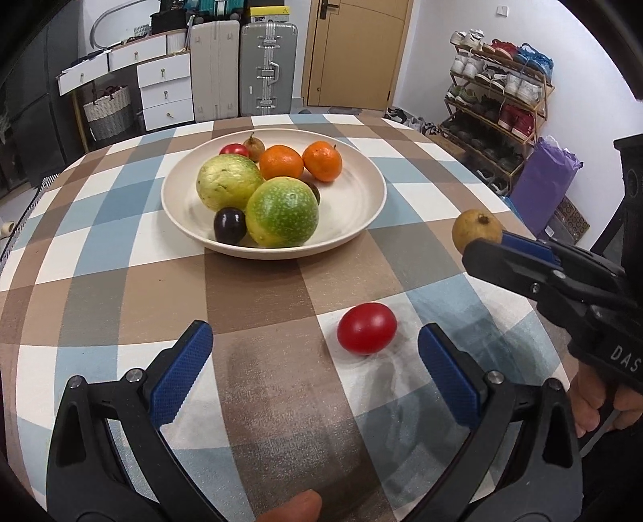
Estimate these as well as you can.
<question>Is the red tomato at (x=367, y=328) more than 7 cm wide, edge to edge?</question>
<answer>No</answer>
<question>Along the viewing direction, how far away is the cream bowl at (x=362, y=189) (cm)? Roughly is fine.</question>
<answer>Around 23 cm.</answer>
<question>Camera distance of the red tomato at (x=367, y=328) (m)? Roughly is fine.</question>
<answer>It's 0.12 m away.</answer>
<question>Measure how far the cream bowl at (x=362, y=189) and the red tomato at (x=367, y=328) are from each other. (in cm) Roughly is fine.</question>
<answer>It comes to 15 cm.</answer>
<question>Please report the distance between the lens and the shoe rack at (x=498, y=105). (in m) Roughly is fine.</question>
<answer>I'd estimate 0.96 m.</answer>
